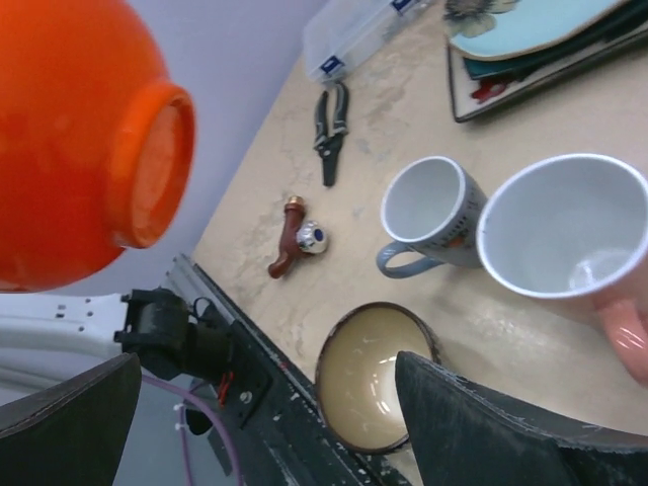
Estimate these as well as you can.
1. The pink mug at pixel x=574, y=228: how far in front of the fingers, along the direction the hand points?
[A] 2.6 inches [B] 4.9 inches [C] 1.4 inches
B
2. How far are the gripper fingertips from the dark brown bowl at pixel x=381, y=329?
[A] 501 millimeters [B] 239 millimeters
B
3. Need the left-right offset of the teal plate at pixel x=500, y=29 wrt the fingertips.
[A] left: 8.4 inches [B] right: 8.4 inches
B
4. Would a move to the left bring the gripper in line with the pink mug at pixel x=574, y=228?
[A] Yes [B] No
B
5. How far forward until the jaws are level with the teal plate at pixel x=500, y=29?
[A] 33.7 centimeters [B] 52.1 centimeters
A
